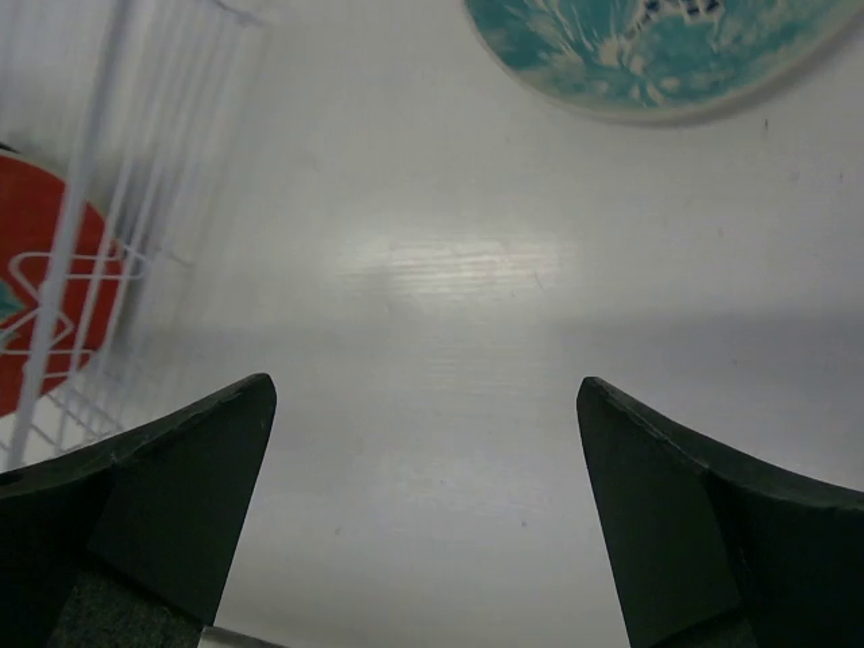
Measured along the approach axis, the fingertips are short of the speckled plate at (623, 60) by 208 mm.
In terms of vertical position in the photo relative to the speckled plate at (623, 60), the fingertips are further down.
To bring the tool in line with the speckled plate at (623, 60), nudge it right.
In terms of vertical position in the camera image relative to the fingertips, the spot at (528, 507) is further down.
